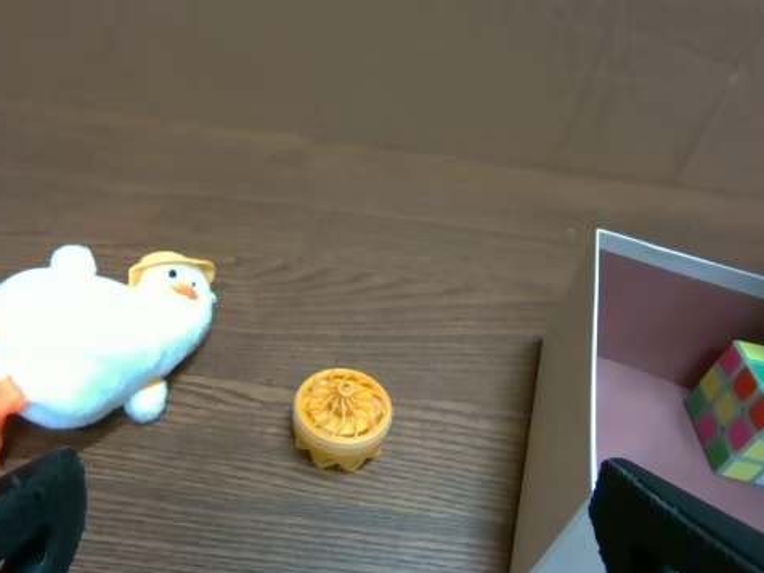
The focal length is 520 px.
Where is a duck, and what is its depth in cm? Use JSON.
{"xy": [71, 344], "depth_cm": 23.5}
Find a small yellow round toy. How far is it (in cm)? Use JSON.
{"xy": [342, 400], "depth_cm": 27.6}
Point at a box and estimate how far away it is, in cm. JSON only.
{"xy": [655, 310], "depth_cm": 32.1}
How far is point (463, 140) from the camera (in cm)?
58.6
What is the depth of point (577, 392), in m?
0.227
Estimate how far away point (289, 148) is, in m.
0.564
